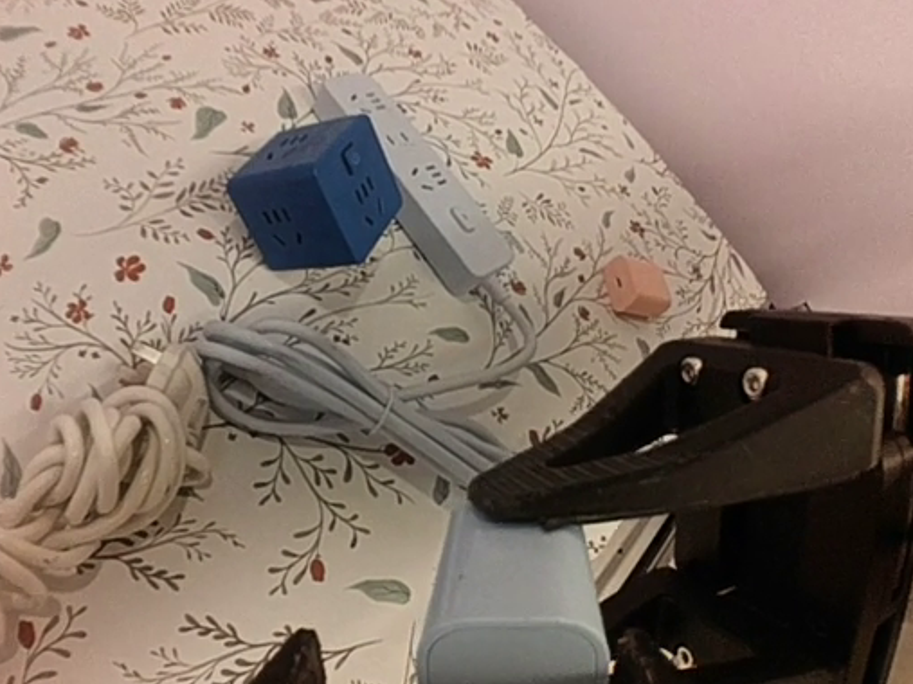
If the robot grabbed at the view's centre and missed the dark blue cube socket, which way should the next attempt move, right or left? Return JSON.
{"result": "left"}
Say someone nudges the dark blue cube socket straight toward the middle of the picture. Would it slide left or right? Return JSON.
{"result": "right"}
